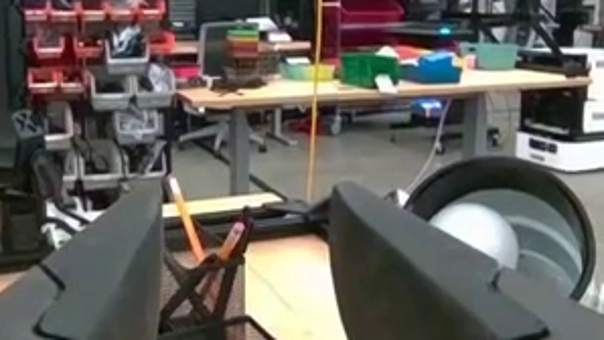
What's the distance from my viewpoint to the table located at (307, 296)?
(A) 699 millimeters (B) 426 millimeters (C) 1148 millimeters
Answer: A
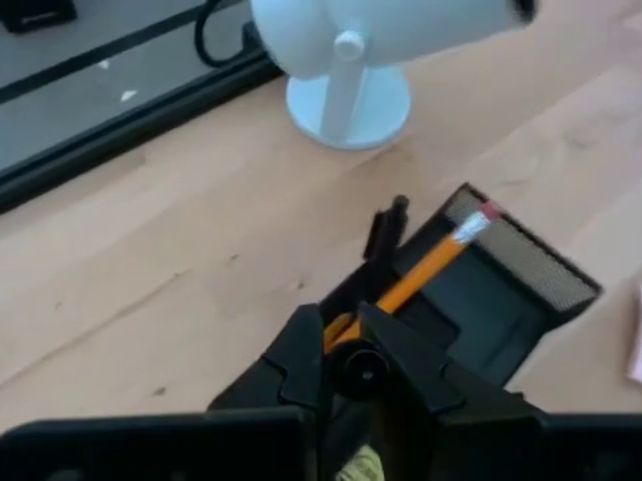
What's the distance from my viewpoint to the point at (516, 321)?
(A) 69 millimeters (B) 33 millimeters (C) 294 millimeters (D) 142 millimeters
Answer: C
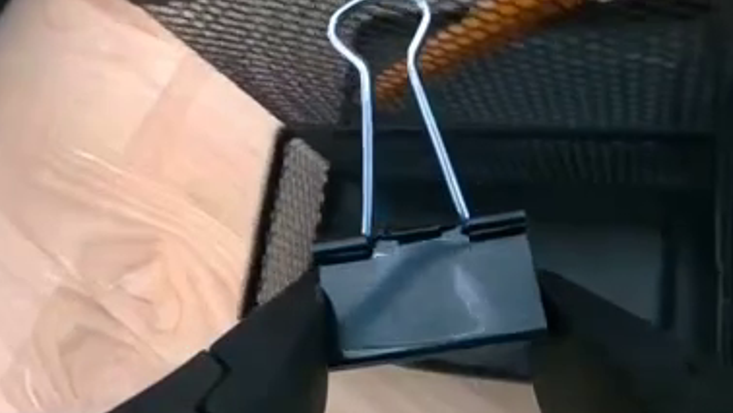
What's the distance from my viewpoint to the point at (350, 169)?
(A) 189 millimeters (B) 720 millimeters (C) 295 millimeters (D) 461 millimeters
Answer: A
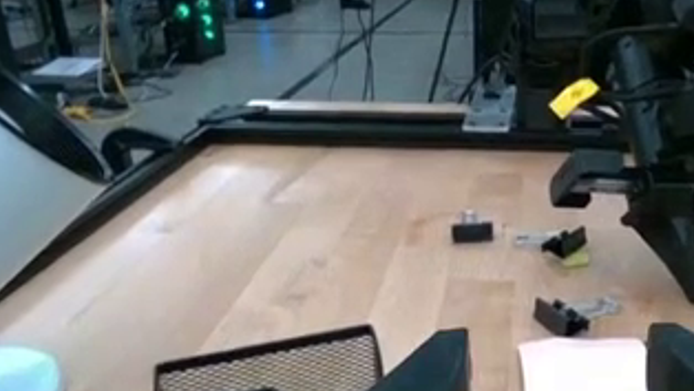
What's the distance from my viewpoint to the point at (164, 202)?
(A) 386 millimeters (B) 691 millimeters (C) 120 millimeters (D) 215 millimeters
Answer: B
